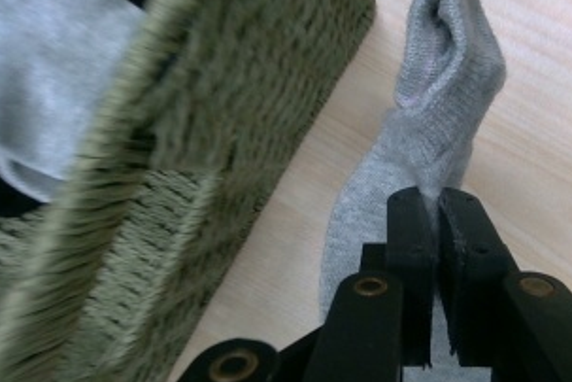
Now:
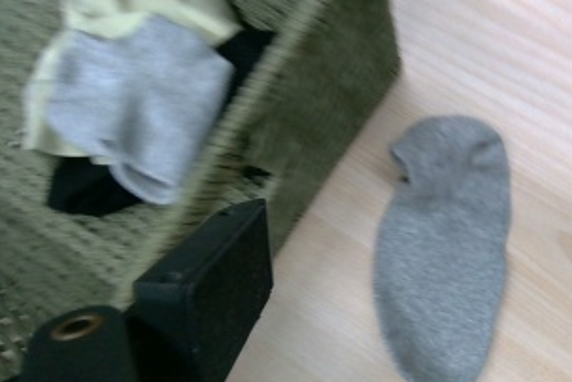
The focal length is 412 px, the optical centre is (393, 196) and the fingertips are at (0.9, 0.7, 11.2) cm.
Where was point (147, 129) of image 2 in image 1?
[40, 111]
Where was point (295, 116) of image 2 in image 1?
[226, 94]
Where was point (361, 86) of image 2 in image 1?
[325, 40]
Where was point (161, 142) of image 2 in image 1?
[61, 129]
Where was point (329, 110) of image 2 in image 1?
[281, 78]
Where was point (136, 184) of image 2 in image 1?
[33, 185]
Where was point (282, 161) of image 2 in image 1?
[217, 155]
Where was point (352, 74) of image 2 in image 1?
[310, 27]
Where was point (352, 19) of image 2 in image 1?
out of view
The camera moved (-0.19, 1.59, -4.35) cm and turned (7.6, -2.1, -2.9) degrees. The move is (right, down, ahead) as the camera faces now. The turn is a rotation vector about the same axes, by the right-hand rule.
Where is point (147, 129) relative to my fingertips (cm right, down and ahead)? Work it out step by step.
In image 1: (40, 111)
Lens distortion: small
Corrected for the turn = (40, 111) rotated by (-7.6, 2.1, 2.9) degrees = (75, 152)
Shift in x = 75 − 147 = -72 px
Pixels from centre = 75 − 393 = -318 px
Depth = (focal length × move right − pixels from centre × move ahead) ÷ shift = (412 × (-0.19) − (-318) × (-4.35)) ÷ (-72) = (-78.28 − 1383.3) ÷ (-72) = -1461.58 ÷ (-72) = 20.3 cm
Right of the camera = (x − centre x) × depth ÷ focal length = (147 − 393) × 20.3 ÷ 412 = -12.1 cm
Down from the camera = (y − centre y) × depth ÷ focal length = (129 − 196) × 20.3 ÷ 412 = -3.3 cm
Offset = (right, down, depth) − fingertips = (-12.1, -3.3, 20.3) − (0.9, 0.7, 11.2) = (-13.0, -4.0, 9.1) cm
Between the fingers? no
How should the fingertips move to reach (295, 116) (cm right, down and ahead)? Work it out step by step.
In image 1: (226, 94)
Lens distortion: small
Corrected for the turn = (226, 94) rotated by (-7.6, 2.1, 2.9) degrees = (251, 144)
Shift in x = 251 − 295 = -44 px
Pixels from centre = 251 − 393 = -142 px
Depth = (focal length × move right − pixels from centre × move ahead) ÷ shift = (412 × (-0.19) − (-142) × (-4.35)) ÷ (-44) = (-78.28 − 617.7) ÷ (-44) = -695.98 ÷ (-44) = 15.8 cm
Right of the camera = (x − centre x) × depth ÷ focal length = (295 − 393) × 15.8 ÷ 412 = -3.8 cm
Down from the camera = (y − centre y) × depth ÷ focal length = (116 − 196) × 15.8 ÷ 412 = -3.1 cm
Offset = (right, down, depth) − fingertips = (-3.8, -3.1, 15.8) − (0.9, 0.7, 11.2) = (-4.7, -3.8, 4.6) cm
Between the fingers? no
